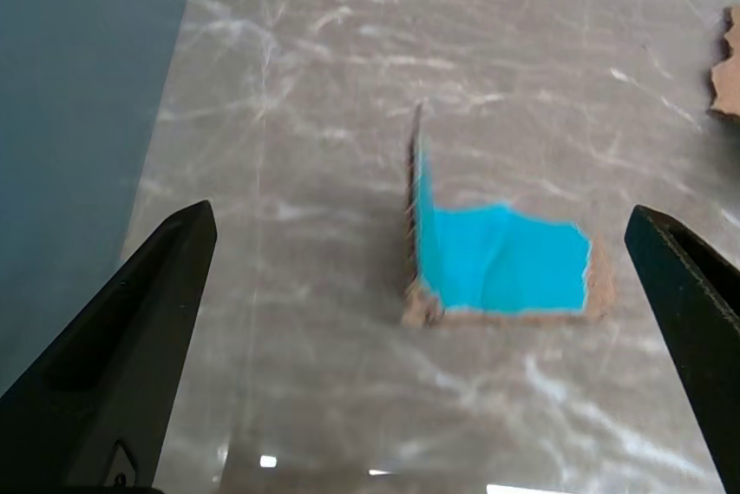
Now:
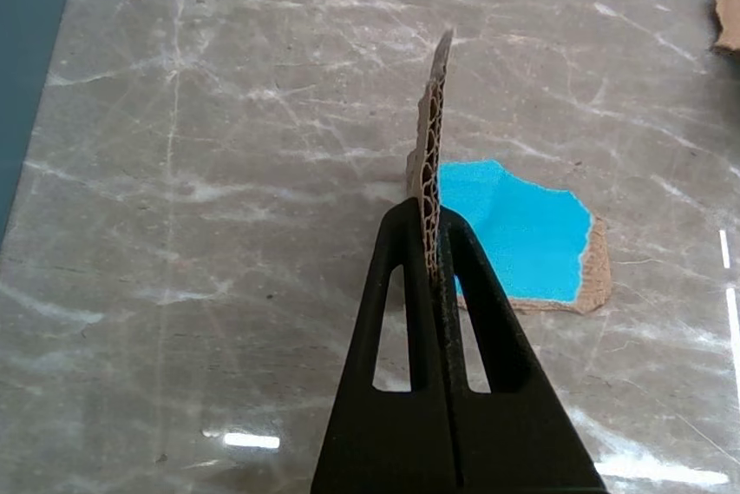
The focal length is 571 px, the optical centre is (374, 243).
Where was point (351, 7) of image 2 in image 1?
[408, 64]
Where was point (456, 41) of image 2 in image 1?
[495, 98]
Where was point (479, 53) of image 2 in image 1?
[514, 107]
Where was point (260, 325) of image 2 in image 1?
[333, 323]
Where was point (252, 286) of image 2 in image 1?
[325, 291]
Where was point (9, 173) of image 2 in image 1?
[126, 188]
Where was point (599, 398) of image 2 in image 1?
[609, 398]
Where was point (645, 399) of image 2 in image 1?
[647, 400]
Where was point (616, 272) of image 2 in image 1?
[623, 293]
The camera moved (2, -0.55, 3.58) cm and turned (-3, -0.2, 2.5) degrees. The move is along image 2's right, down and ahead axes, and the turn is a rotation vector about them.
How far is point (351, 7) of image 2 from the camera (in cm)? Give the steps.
In image 1: (408, 64)
Lens distortion: small
Corrected for the turn = (408, 64) rotated by (3, 0.2, -2.5) degrees = (402, 29)
Shift in x = 402 - 351 = 51 px
Pixels from centre = 402 - 374 = 28 px
Depth = (focal length * move right - pixels from centre * move ahead) / shift = (571 * 2 - 28 * 3.58) / 51 = (1142 - 100.24) / 51 = 1041.76 / 51 = 20.4 cm
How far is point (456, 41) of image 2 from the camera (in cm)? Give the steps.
In image 1: (495, 98)
Lens distortion: small
Corrected for the turn = (495, 98) rotated by (3, 0.2, -2.5) degrees = (492, 60)
Shift in x = 492 - 456 = 36 px
Pixels from centre = 492 - 374 = 118 px
Depth = (focal length * move right - pixels from centre * move ahead) / shift = (571 * 2 - 118 * 3.58) / 36 = (1142 - 422.44) / 36 = 719.56 / 36 = 20.0 cm
